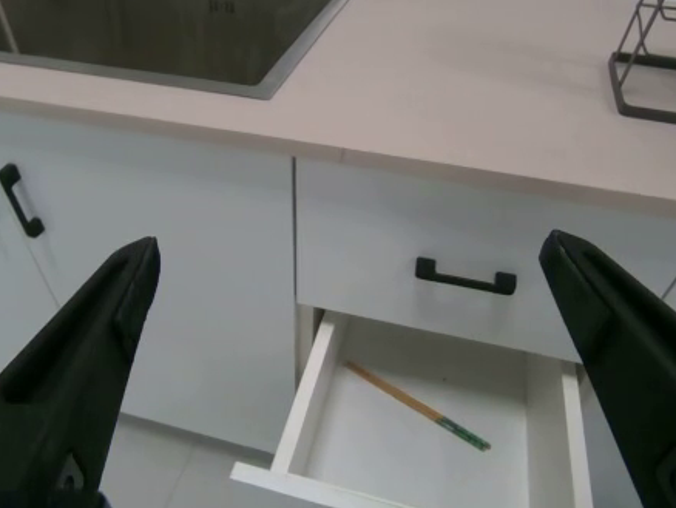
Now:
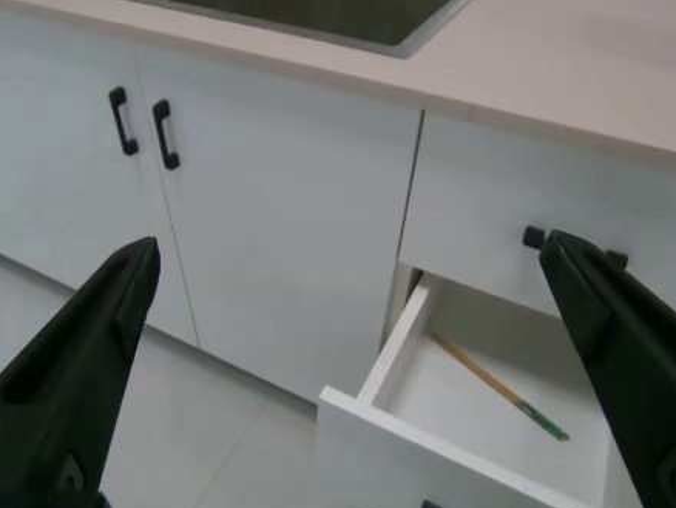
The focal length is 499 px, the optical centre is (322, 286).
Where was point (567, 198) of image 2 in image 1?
[449, 228]
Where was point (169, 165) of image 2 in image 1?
[31, 232]
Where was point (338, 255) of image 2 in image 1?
[235, 304]
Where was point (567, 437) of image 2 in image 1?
[488, 447]
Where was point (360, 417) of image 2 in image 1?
[274, 492]
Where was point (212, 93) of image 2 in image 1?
[64, 154]
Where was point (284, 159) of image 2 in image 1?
[158, 215]
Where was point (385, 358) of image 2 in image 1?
[296, 411]
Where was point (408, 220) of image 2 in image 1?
[299, 263]
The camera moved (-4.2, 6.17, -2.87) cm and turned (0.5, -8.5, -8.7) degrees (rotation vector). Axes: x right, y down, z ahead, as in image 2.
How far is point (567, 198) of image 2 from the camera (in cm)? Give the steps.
In image 1: (449, 228)
Lens distortion: small
With the camera's turn undone = (449, 228) rotated by (-0.5, 8.5, 8.7) degrees = (539, 256)
Shift in y = 256 - 198 = 58 px
Pixels from centre = 256 - 286 = -30 px
Depth = (focal length * move down - pixels from centre * move ahead) / shift = (499 * 6.17 - (-30) * (-2.87)) / 58 = (3078.83 - 86.1) / 58 = 2992.73 / 58 = 51.6 cm
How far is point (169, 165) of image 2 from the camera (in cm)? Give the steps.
In image 1: (31, 232)
Lens distortion: small
With the camera's turn undone = (31, 232) rotated by (-0.5, 8.5, 8.7) degrees = (133, 205)
Shift in y = 205 - 165 = 40 px
Pixels from centre = 205 - 286 = -81 px
Depth = (focal length * move down - pixels from centre * move ahead) / shift = (499 * 6.17 - (-81) * (-2.87)) / 40 = (3078.83 - 232.47) / 40 = 2846.36 / 40 = 71.2 cm
